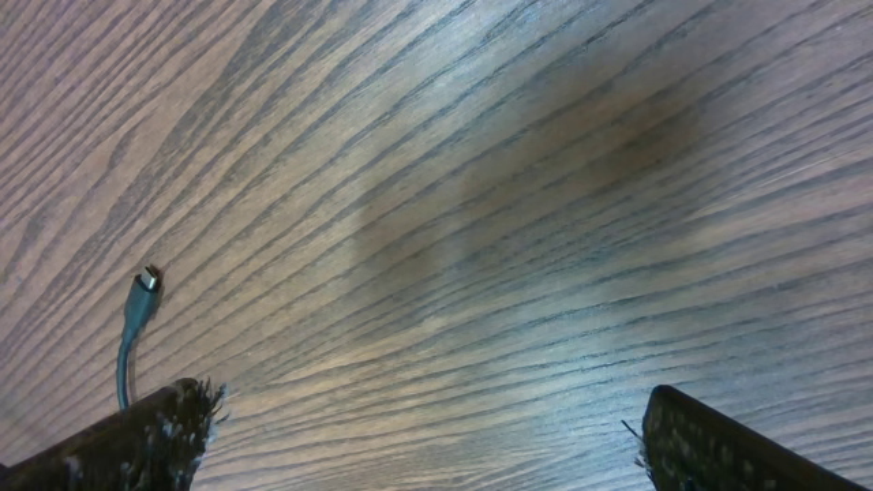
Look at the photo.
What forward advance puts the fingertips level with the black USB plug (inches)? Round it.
About 4 inches
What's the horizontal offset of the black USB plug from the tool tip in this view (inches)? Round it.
Left by 5 inches
